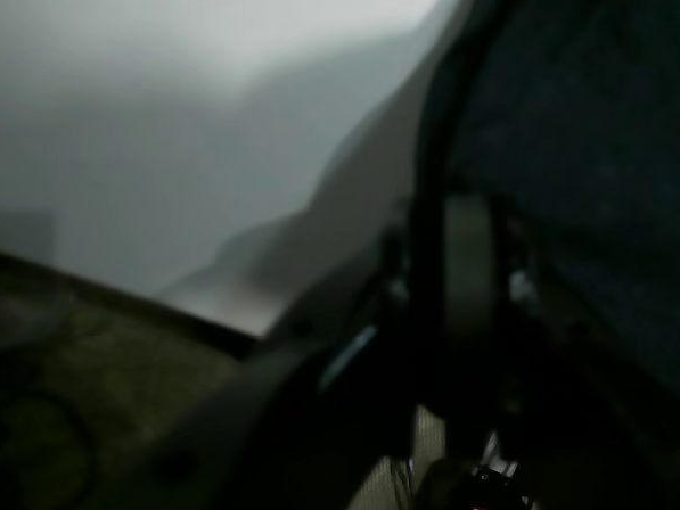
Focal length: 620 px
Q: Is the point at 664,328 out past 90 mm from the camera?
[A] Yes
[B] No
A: A
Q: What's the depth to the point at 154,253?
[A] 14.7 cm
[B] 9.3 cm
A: A
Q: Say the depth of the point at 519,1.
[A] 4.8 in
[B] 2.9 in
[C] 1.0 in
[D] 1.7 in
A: A
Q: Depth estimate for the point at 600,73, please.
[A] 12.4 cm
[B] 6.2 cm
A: A
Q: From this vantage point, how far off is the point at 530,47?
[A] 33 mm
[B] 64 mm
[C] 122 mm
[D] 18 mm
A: C
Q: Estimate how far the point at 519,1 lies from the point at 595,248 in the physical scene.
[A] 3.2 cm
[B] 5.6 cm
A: B
